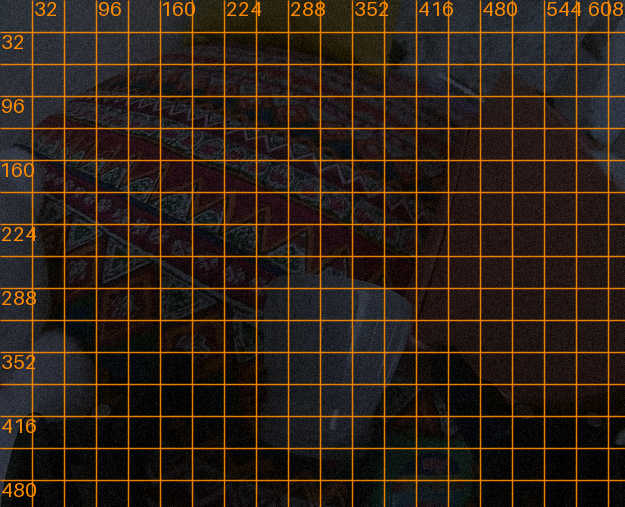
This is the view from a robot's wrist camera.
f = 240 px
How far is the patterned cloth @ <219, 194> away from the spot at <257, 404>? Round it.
0.13 m
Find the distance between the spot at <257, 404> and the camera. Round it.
0.10 m
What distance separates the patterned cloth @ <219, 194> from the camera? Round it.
0.15 m
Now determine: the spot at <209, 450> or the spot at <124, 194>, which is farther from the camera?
the spot at <124, 194>
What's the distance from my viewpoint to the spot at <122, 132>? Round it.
0.16 m
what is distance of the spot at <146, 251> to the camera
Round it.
0.12 m
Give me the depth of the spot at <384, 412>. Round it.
0.11 m
